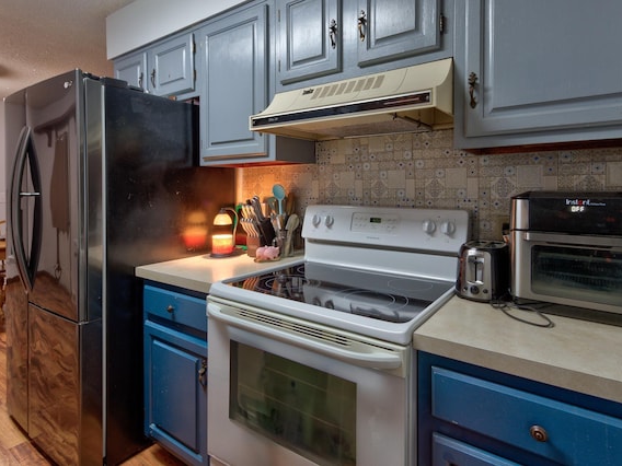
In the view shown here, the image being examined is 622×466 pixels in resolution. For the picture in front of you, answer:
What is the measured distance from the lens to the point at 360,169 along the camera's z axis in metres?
1.77

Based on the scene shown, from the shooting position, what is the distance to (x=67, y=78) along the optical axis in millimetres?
1548

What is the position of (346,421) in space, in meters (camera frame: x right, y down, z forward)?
(0.10, 0.52, 1.04)

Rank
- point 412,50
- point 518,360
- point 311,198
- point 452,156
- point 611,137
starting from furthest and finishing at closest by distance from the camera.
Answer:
point 311,198 → point 452,156 → point 412,50 → point 611,137 → point 518,360

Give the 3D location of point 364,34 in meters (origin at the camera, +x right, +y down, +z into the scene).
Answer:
(0.19, -0.72, 1.37)

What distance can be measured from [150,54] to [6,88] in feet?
10.1

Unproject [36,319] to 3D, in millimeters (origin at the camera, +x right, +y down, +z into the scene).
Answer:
(-1260, 401, 1800)

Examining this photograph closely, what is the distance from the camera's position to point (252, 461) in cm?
124

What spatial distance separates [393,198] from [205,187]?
0.99m

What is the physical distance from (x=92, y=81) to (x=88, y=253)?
0.68 metres

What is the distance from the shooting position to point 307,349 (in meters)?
1.08

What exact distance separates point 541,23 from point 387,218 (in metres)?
0.81

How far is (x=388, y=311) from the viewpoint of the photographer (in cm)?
108

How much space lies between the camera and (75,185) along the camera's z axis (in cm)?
154

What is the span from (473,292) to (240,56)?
1.42 metres

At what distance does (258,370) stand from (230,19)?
1553 mm

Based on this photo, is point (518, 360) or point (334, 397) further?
point (334, 397)

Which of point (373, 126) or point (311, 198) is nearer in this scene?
point (373, 126)

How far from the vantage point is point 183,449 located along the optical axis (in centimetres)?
158

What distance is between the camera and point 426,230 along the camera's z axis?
144 cm

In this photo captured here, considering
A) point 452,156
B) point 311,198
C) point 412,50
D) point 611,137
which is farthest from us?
point 311,198

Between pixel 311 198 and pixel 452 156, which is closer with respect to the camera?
pixel 452 156

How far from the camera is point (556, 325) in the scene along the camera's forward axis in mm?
937
